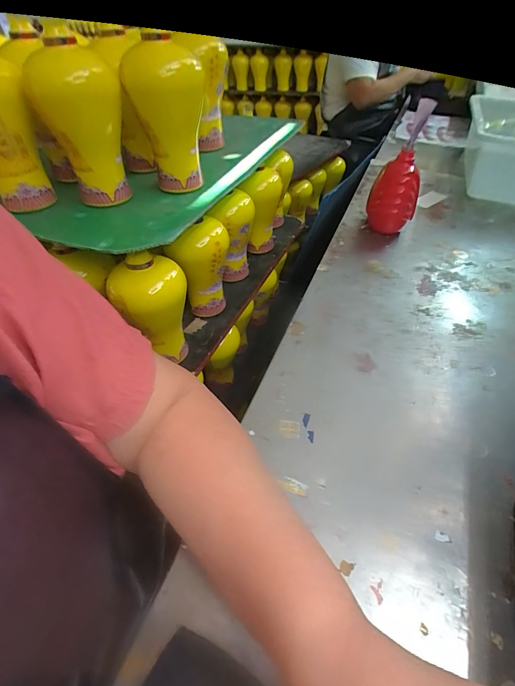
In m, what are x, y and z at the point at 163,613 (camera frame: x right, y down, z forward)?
(-0.078, 0.224, 0.294)

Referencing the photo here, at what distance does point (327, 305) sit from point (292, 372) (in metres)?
0.153

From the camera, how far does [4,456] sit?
0.186 meters

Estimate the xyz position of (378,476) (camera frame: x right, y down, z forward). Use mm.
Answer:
(129, 143, 379)

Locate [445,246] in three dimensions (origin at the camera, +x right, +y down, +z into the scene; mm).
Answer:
(366, -188, 692)

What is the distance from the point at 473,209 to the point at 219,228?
1.907ft

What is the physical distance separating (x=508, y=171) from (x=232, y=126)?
0.578m

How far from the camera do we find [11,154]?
0.435 metres

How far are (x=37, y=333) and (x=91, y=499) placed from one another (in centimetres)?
12.2

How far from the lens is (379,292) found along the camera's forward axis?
0.594 metres

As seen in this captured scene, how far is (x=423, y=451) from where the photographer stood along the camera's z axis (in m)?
0.400

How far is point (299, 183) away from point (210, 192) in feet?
2.096

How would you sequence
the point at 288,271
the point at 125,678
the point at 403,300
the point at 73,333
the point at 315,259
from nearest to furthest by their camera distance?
1. the point at 73,333
2. the point at 125,678
3. the point at 403,300
4. the point at 315,259
5. the point at 288,271

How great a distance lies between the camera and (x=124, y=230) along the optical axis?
17.87 inches

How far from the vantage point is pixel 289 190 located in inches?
43.61

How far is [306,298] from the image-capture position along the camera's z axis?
58.2cm

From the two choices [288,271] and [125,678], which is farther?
[288,271]

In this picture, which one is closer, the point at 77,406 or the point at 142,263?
the point at 77,406

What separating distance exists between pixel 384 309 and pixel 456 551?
346 millimetres

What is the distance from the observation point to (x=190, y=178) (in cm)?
51.2

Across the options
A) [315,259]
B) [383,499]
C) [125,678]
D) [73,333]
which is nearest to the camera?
[73,333]

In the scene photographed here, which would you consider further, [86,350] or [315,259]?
[315,259]

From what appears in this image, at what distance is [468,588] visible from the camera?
31.1 cm
